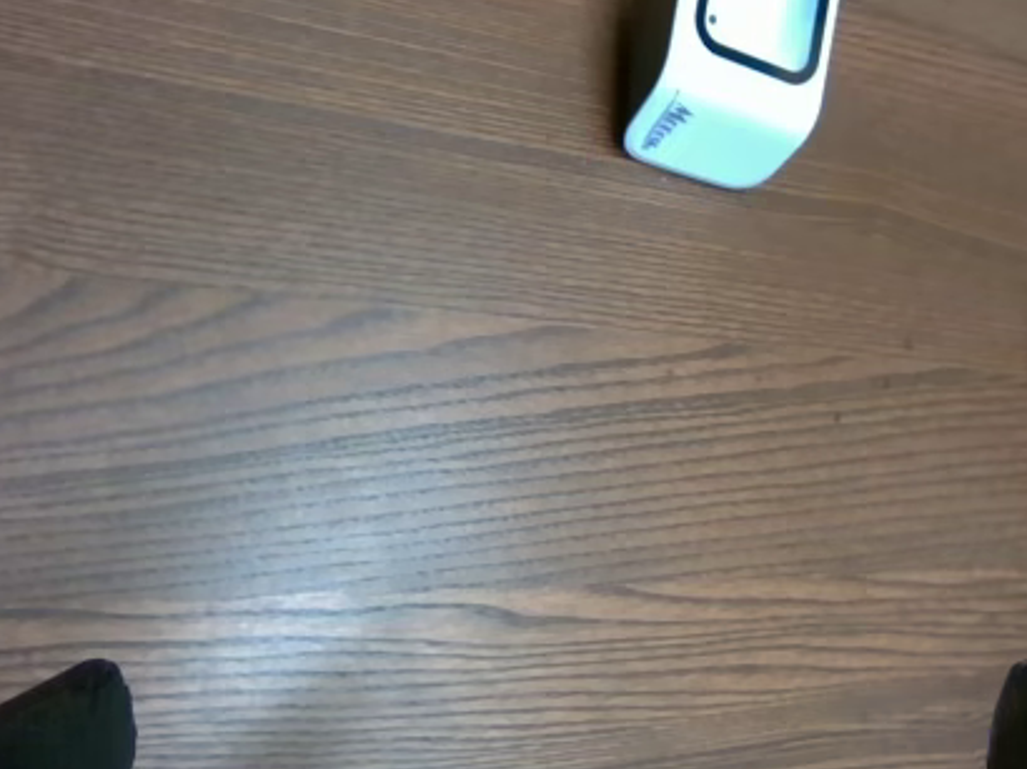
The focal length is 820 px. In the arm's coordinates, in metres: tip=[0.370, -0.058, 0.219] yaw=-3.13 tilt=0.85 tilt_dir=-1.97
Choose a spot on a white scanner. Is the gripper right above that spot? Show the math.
White scanner: pixel (732, 26)
Spot straight below the gripper: (285, 683)
Offset right in the image ≈ 0.160 m
Offset up in the image ≈ 0.291 m
Image right, in the arm's axes = (cos(yaw), sin(yaw)) = (cos(-3.13), sin(-3.13)) = (-1.000, -0.012)
Image up, in the arm's axes = (-sin(yaw), cos(yaw)) = (0.012, -1.000)
Move = offset right · image right + offset up · image up = 0.160 · (-1.000, -0.012) + 0.291 · (0.012, -1.000) = (-0.157, -0.293) m
Target = tip + move = (0.370, -0.058) + (-0.157, -0.293) = (0.213, -0.351) m
Length of the move = √((-0.157)² + (-0.293)²) = 0.332 m
Lined up (within 0.02 m)? 0.332 ≥ 0.02, so no
